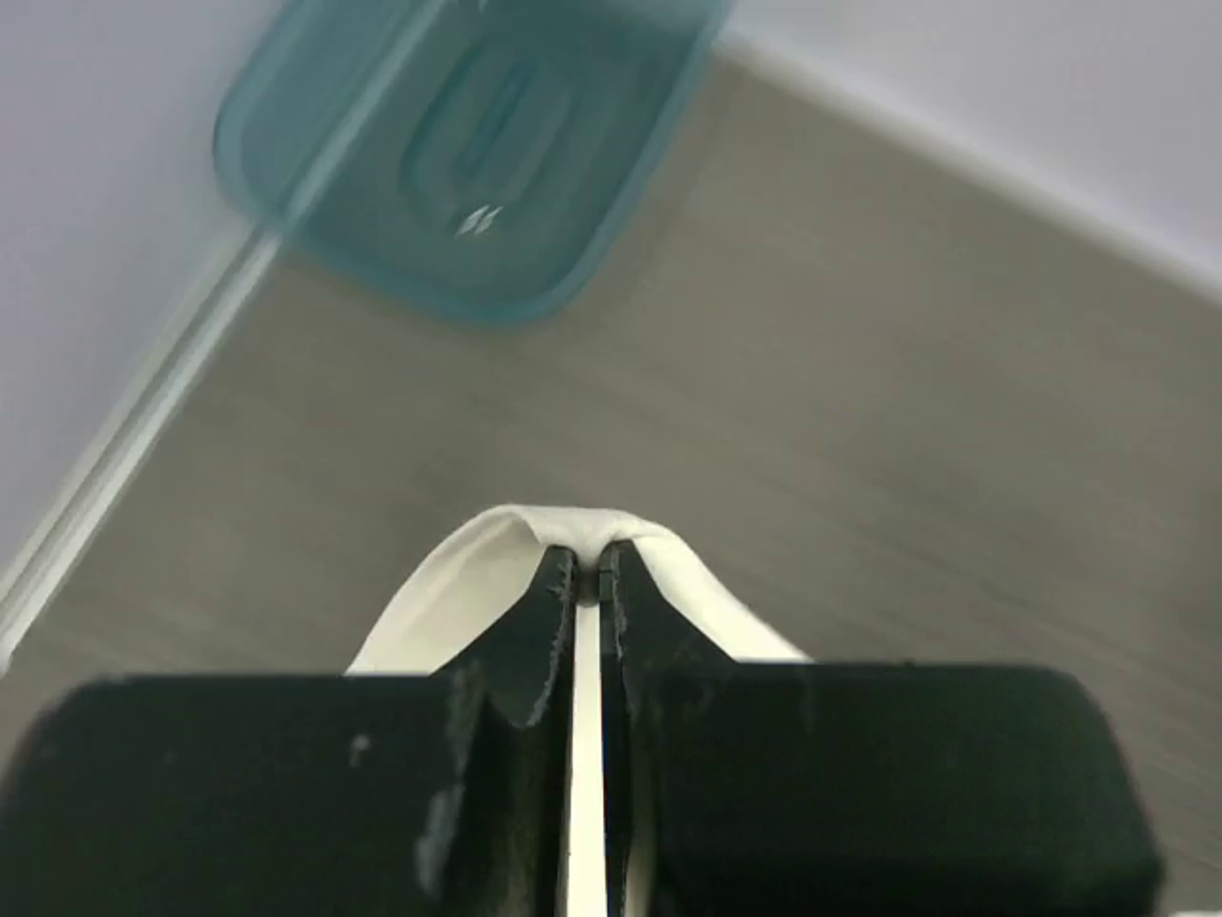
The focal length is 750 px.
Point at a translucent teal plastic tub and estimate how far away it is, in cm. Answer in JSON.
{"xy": [455, 151], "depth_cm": 55.1}
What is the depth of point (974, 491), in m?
0.540
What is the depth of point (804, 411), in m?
0.538
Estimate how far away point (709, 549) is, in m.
0.506
